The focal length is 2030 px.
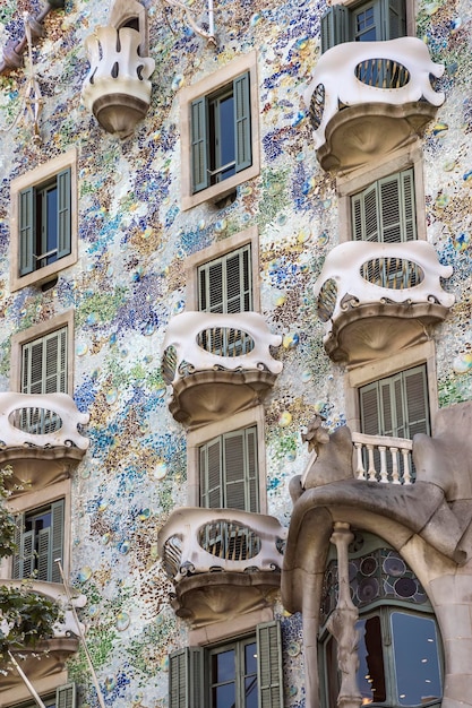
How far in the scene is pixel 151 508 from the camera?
27047mm

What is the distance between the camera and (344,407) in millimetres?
25141

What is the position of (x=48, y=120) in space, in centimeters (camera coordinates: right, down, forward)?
(-294, -365, 3175)

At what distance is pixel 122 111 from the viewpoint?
97.7 feet

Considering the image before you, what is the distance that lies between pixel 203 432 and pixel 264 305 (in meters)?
1.86

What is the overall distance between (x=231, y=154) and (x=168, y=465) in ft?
15.1

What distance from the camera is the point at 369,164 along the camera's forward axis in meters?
26.3

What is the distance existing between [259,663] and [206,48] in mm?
9549

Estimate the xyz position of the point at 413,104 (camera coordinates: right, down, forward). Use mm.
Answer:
(2242, -3149, 25641)

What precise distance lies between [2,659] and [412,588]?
5182mm

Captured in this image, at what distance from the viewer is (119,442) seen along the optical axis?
27969 millimetres

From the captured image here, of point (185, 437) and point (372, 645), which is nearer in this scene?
point (372, 645)

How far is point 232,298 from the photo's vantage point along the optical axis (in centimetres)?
2736

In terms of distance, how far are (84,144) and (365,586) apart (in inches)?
412

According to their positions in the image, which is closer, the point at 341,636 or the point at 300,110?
the point at 341,636

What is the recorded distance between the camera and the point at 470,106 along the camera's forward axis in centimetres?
2544

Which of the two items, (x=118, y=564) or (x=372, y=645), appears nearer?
(x=372, y=645)

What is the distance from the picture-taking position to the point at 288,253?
26.8 m

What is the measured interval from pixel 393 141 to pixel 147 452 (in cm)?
536

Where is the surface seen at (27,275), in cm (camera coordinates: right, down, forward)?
(-315, -119, 3070)

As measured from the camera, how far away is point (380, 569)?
2289cm
